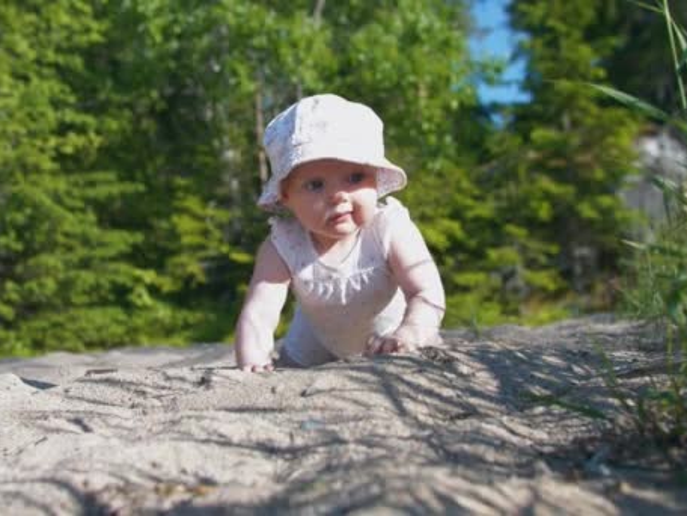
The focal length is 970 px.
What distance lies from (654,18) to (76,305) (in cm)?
915

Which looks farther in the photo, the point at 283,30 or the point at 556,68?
the point at 556,68

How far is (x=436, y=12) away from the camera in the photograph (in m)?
10.8

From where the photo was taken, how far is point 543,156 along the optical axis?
36.0 ft

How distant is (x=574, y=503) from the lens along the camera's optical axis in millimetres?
1341

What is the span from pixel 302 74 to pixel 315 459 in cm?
749

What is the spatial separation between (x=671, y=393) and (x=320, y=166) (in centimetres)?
145

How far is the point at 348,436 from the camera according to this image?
1.64 metres

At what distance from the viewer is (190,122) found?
417 inches

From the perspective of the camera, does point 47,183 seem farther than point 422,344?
Yes

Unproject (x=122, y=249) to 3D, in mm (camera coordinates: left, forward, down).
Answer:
(2112, 9245, -79)

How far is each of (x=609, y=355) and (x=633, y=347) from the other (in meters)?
0.37

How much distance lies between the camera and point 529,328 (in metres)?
5.20

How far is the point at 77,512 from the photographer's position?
1414 millimetres

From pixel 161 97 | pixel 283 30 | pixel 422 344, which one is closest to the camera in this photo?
pixel 422 344

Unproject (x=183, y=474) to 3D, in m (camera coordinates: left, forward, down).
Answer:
(0.25, 1.53, 0.34)

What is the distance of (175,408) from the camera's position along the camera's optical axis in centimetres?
199

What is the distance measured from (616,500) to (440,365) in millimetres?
709

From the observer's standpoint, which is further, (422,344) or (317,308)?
(317,308)

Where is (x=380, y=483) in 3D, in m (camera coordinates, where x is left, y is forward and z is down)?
(-0.05, 1.36, 0.31)

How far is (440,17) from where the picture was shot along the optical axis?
10532 millimetres

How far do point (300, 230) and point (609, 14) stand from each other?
1056 cm

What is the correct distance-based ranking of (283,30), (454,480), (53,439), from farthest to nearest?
(283,30) > (53,439) > (454,480)
